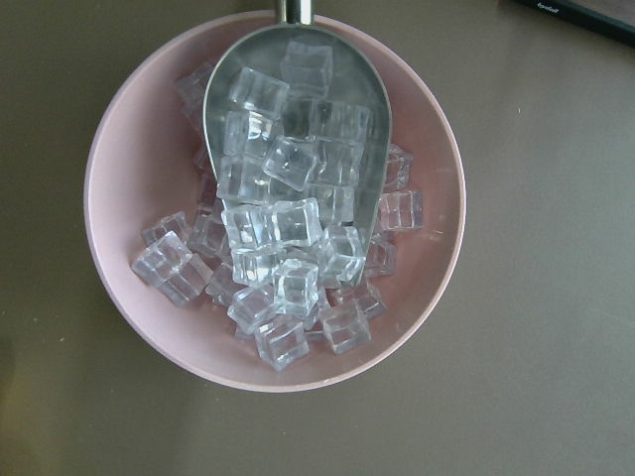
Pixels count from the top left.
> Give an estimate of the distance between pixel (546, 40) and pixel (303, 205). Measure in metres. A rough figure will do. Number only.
0.24
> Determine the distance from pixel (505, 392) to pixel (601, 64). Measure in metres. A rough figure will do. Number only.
0.26
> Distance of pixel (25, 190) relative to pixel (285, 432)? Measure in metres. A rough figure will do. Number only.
0.26
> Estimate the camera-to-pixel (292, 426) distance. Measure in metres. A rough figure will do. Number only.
0.35
